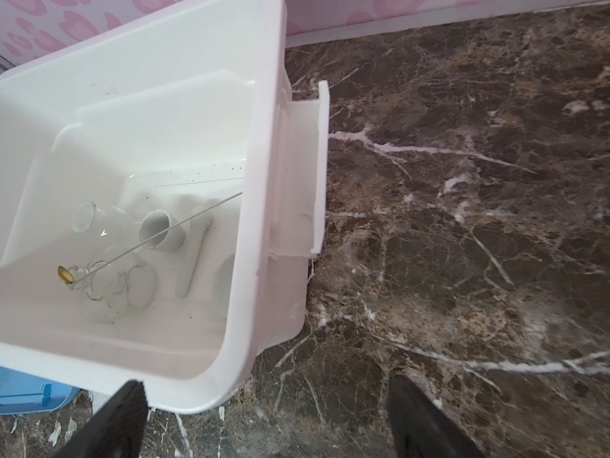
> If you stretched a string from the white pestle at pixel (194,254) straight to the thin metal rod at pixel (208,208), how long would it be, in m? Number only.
0.053
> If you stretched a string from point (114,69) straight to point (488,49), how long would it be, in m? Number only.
0.348
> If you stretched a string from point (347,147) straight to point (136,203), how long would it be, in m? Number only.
0.285
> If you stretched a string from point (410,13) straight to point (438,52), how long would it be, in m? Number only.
0.080
